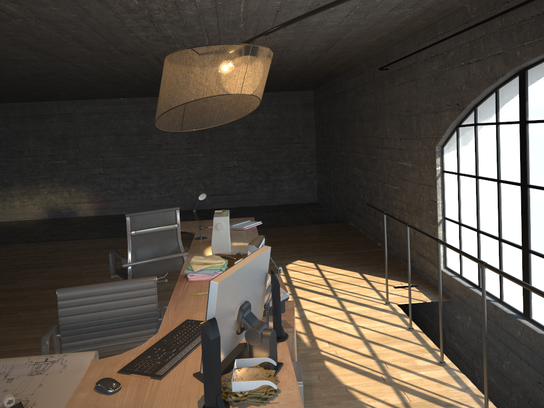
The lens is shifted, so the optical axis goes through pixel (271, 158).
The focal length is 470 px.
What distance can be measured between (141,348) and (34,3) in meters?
2.41

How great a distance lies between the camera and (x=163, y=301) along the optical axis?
4.55 meters

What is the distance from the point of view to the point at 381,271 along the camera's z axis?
5.17 m

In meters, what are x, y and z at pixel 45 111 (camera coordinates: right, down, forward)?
(-4.98, -1.03, 10.34)

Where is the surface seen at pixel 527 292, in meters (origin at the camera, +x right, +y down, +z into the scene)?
(1.75, 0.92, 3.22)

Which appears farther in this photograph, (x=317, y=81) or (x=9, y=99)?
(x=9, y=99)

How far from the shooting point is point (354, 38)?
4.84 m

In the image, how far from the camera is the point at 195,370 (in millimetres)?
1696

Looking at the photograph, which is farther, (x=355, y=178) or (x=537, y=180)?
(x=537, y=180)

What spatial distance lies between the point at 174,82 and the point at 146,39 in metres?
3.08

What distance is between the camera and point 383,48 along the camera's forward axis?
551cm

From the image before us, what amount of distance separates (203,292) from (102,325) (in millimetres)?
530

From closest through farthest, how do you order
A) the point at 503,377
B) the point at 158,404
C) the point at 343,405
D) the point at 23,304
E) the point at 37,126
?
1. the point at 158,404
2. the point at 343,405
3. the point at 503,377
4. the point at 23,304
5. the point at 37,126

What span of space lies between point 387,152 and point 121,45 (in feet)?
10.9

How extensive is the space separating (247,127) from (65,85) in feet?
13.9

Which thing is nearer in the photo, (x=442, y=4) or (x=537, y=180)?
(x=442, y=4)

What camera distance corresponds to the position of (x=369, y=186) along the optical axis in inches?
262

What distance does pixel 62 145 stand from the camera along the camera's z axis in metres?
10.4

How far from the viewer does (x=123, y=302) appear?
2400 mm

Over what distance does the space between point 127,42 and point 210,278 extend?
8.99 ft

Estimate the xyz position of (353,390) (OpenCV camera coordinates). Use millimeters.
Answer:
(495, 1407, 2846)

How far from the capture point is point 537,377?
306 cm

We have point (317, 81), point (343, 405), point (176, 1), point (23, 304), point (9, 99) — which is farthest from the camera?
point (9, 99)
